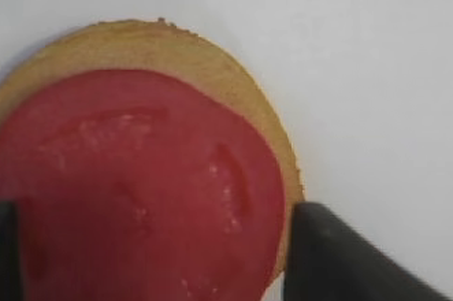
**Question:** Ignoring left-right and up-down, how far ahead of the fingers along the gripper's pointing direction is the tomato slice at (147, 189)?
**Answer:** 50 millimetres

